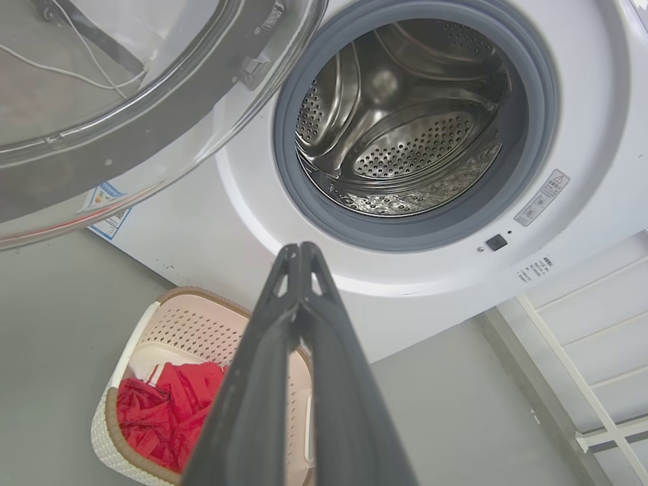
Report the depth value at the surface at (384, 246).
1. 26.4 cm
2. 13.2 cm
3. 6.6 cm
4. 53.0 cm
4. 53.0 cm
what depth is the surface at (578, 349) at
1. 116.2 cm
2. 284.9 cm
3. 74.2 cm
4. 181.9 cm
4. 181.9 cm
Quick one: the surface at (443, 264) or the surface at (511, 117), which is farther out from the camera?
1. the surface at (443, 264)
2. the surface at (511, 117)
1. the surface at (443, 264)
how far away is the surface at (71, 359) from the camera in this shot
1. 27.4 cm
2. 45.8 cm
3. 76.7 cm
2. 45.8 cm
